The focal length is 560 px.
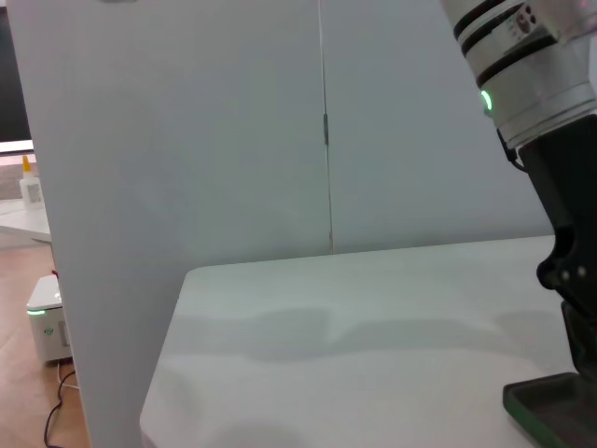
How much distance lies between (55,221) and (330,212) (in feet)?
1.25

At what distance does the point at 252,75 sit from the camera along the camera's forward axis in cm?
75.2

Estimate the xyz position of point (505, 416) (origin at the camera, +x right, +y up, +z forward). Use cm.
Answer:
(15.4, -14.7, 43.8)

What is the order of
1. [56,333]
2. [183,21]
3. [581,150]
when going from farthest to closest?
[56,333] > [183,21] > [581,150]

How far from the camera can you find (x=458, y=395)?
46.8cm

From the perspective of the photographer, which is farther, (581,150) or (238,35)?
(238,35)

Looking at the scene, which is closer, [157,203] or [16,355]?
[157,203]

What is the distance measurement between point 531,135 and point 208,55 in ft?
1.60

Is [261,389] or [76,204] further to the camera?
[76,204]

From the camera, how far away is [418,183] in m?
0.83

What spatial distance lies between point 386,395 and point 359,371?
0.04 meters

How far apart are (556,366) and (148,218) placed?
1.769 ft

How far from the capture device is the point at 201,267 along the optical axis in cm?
81.7

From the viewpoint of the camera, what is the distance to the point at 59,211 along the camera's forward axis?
771 mm

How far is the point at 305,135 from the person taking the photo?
78.6 cm

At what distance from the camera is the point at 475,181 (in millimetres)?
845

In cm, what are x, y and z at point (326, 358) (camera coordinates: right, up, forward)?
(2.0, -12.5, 53.1)

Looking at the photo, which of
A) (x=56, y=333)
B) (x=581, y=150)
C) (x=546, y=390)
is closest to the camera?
(x=581, y=150)

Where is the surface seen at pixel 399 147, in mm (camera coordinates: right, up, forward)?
(136, 112, 813)

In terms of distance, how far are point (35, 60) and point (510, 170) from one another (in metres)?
0.67

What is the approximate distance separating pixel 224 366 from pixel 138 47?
1.417ft

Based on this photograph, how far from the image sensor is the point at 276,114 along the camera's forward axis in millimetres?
772

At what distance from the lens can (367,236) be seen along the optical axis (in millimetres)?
843
